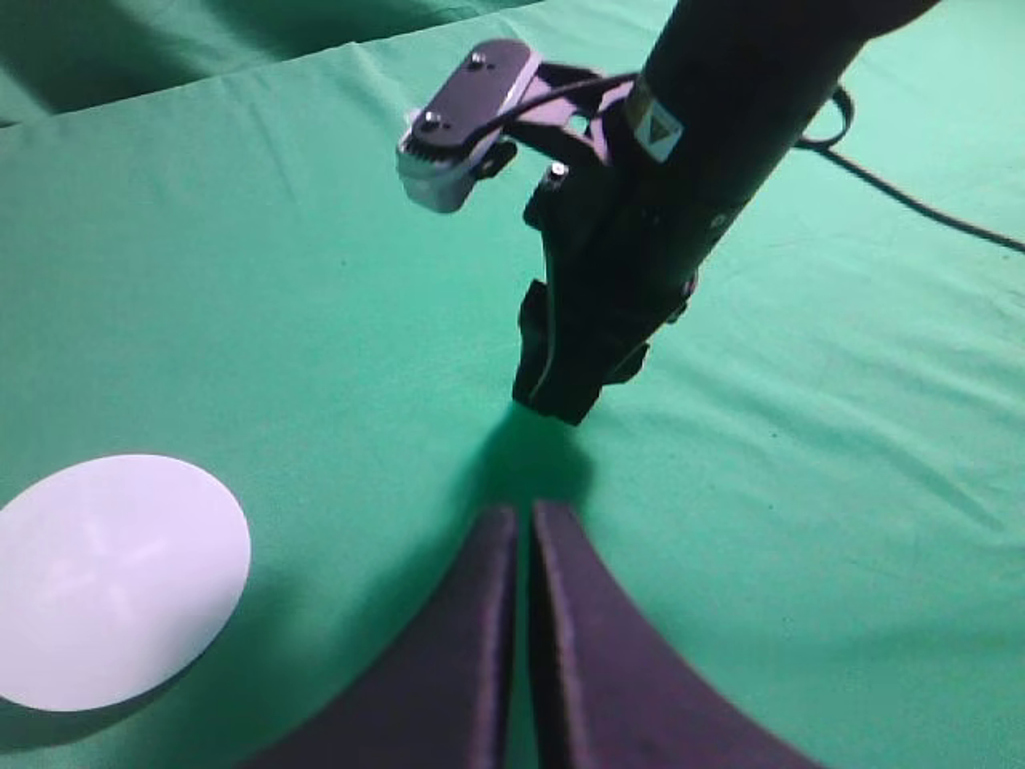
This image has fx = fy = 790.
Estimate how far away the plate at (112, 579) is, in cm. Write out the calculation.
Actual size ≈ 11.8 cm
Edge pixels: (125, 455), (125, 708)
Size in pixels = 708 − 455 = 253 px
Depth = focal length × actual size / size in pixels = 790 × 11.8 / 253 = 36.8 cm
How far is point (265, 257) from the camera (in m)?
0.49
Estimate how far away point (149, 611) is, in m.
0.34
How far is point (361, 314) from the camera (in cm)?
45.8
